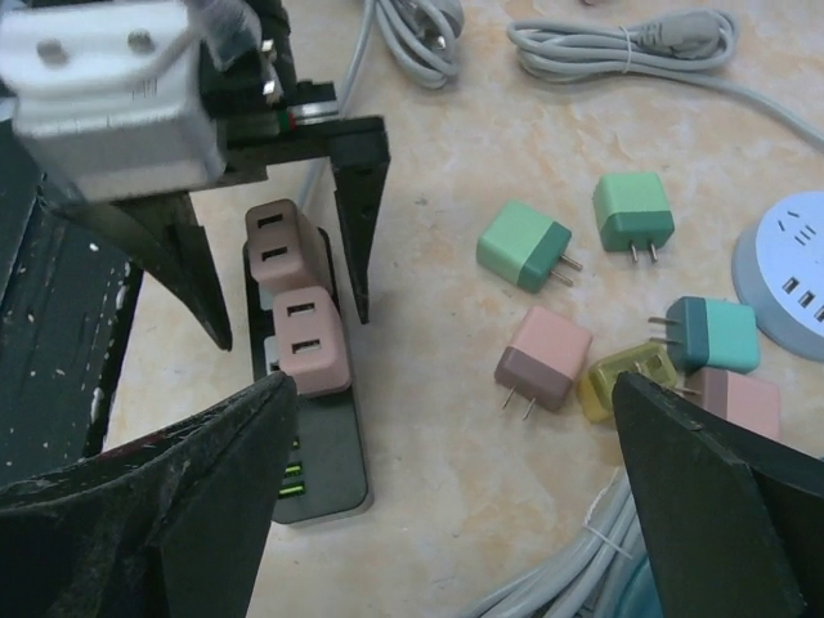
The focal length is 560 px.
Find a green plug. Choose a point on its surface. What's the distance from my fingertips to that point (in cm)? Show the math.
Where the fingertips would meet: at (458, 389), depth: about 14.9 cm
Green plug: at (634, 213), depth: about 34.5 cm
Forward = object depth - fingertip depth = 34.5 - 14.9 = 19.6 cm
Right of the fingertips: about 10.4 cm
Down from the fingertips: about -8.2 cm
Total distance = sqrt(forward^2 + right^2 + down^2) = sqrt(19.6^2 + 10.4^2 + (-8.2)^2) = 23.7 cm
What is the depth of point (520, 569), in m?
0.29
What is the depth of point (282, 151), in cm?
20.7
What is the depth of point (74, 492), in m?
0.07
